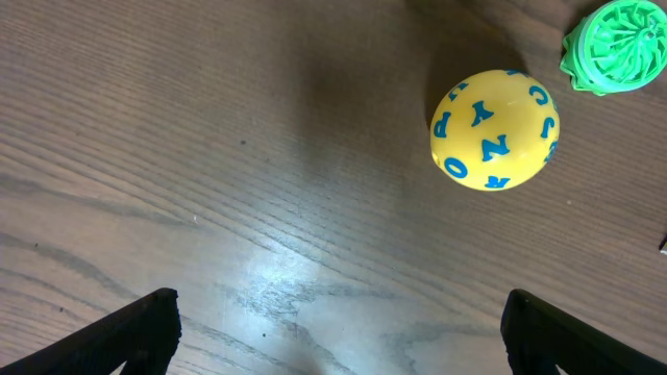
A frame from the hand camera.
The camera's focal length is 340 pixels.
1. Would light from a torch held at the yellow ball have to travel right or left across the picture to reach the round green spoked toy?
right
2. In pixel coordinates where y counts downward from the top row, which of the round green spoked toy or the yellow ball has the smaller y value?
the round green spoked toy
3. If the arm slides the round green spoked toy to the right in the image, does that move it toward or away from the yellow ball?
away from
